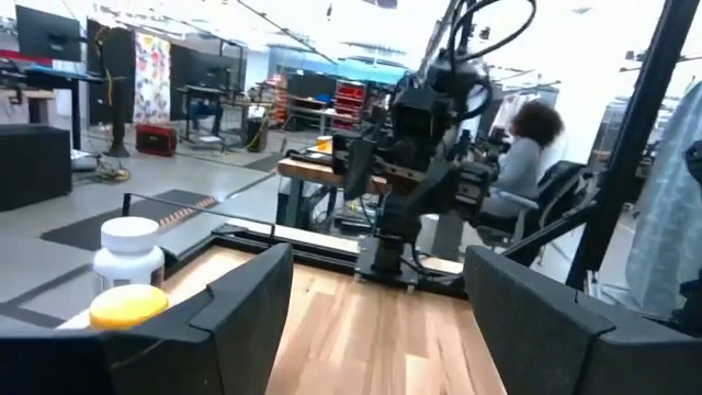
fingertips to the white cap at x=127, y=232 under 80 centimetres?
A: No B: Yes
-> B: Yes
What's the horizontal offset of the white bottle from the tool tip in this view?
A: right: 23.6 centimetres B: left: 23.6 centimetres
-> B: left: 23.6 centimetres
What distance is the yellow cap at x=127, y=303 from the camera at?
A: 8.6 centimetres B: 40.9 centimetres C: 24.3 centimetres D: 14.5 centimetres
-> C: 24.3 centimetres
how to center the jaws on the yellow cap at x=127, y=303? left or right, up or down, how much
A: right: 16.6 centimetres, down: 9.5 centimetres B: left: 16.6 centimetres, down: 9.5 centimetres C: left: 16.6 centimetres, up: 9.5 centimetres D: right: 16.6 centimetres, up: 9.5 centimetres
-> B: left: 16.6 centimetres, down: 9.5 centimetres
Figure out if the end effector must move up or down in its own image frame to point at the white bottle.
A: down B: up
-> A: down
